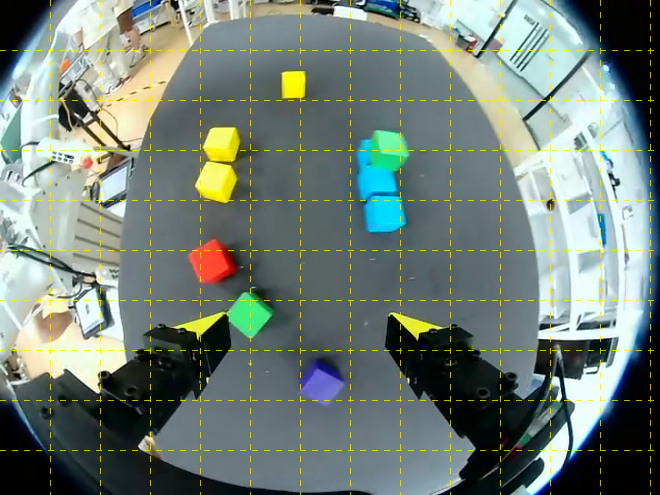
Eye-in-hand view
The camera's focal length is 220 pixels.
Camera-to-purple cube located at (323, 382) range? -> 15.9 centimeters
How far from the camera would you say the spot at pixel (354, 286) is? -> 21.2 centimeters
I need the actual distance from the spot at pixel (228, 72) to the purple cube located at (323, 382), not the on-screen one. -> 45.5 centimeters
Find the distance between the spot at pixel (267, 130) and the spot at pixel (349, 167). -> 11.3 centimeters
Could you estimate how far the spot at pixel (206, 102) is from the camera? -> 25.1 centimeters
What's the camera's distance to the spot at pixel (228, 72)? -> 27.1 centimeters
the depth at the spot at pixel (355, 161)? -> 24.5 centimeters
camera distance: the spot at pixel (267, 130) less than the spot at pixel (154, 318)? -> No
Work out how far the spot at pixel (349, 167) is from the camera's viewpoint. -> 24.2 centimeters
